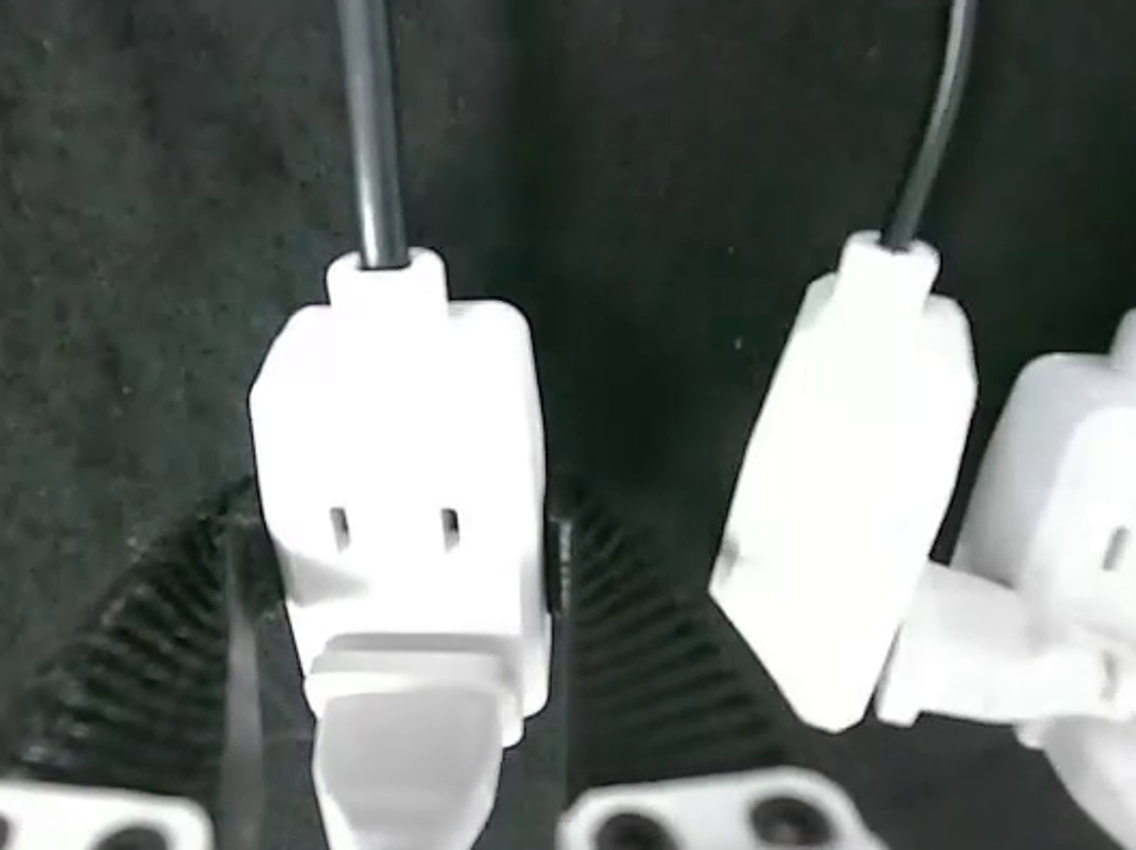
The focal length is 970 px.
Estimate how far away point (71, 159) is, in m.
0.121
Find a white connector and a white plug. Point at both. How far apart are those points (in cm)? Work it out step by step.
White connector: pixel (394, 404), depth ≈ 10.3 cm
White plug: pixel (857, 443), depth ≈ 10.5 cm
Difference across the image ≈ 5.0 cm
Depth difference = 10.5 - 10.3 = 0.2 cm
Straight-line distance = sqrt(difference across the image^2 + depth difference^2) = sqrt(5.0^2 + 0.2^2) = 5.0 cm
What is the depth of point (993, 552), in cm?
12.6
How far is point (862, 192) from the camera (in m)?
0.117
